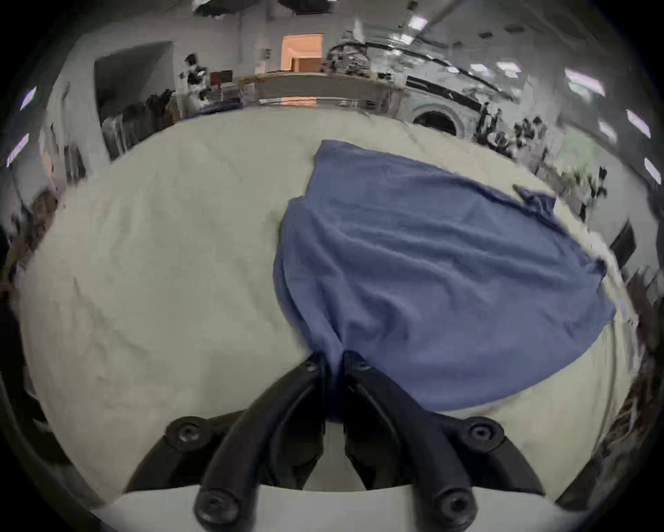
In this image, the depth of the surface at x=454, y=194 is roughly 24.2 centimeters.
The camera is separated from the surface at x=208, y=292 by 12.4 centimeters.
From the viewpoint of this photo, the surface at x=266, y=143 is 28.7 centimeters away.
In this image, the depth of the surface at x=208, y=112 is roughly 54.6 centimeters.
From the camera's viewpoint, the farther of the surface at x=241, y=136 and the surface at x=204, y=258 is the surface at x=241, y=136.
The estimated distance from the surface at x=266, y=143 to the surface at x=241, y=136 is 8.6 centimeters.
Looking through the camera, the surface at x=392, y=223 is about 20.2 centimeters away.
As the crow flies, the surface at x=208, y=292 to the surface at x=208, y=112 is 89.3 centimeters.
